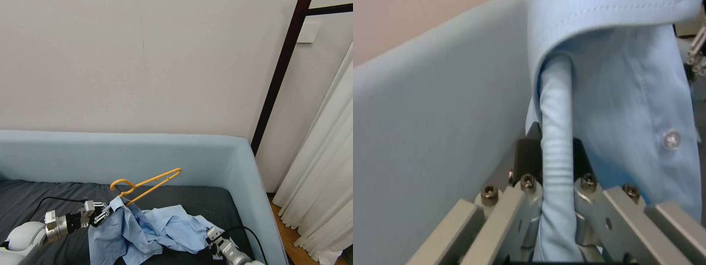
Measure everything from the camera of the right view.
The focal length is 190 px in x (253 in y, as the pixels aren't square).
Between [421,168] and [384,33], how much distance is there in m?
0.29

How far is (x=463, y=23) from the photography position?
603mm

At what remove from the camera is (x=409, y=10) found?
0.55 metres

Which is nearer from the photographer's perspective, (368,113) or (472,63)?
(368,113)

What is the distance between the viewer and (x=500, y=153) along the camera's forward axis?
0.71m

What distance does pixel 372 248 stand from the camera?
41.1cm

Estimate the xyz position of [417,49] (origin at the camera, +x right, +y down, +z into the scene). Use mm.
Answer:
(-289, -160, 493)

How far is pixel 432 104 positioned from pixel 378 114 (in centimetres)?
12.3

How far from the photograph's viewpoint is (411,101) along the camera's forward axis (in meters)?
0.47

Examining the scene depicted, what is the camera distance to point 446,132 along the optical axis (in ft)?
1.76

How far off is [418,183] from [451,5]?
0.45 meters

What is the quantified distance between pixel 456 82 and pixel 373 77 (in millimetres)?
196

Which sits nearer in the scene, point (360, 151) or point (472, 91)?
point (360, 151)

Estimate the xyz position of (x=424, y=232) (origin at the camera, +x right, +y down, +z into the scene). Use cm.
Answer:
(-27.8, 19.7, 49.8)

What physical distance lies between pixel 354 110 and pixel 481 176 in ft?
1.17

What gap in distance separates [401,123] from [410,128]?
23 mm

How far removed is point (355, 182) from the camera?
388mm

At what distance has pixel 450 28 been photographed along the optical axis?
1.867 ft

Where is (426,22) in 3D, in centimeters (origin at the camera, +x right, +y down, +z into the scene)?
(-32.2, -25.7, 59.7)

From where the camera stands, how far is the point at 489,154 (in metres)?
0.66

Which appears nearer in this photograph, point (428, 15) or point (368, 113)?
point (368, 113)
